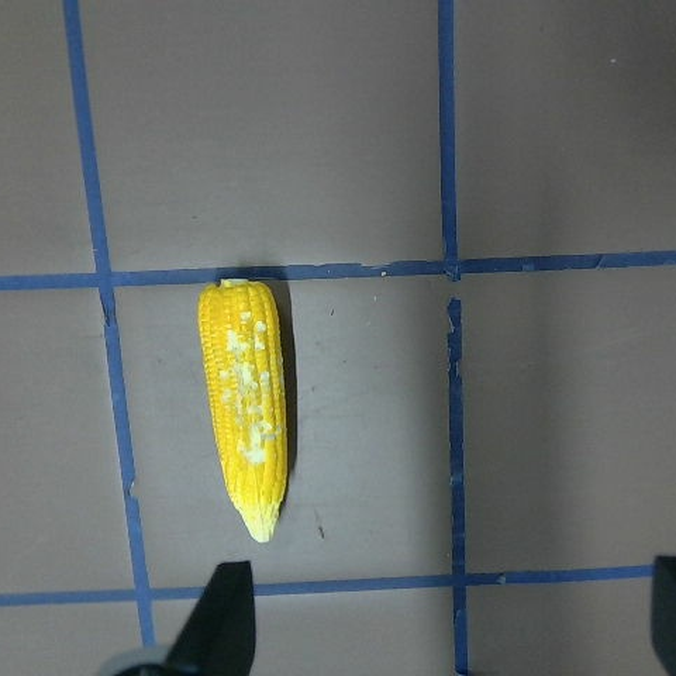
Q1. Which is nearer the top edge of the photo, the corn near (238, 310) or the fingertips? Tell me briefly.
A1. The corn near (238, 310) is nearer the top of the photo than the fingertips.

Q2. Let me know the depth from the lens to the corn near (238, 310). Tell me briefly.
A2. About 408mm.

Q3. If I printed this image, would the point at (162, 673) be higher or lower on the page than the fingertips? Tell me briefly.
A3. In the image, the point at (162, 673) appears lower than the fingertips.

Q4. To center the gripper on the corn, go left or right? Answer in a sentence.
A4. For the corn, it's left.

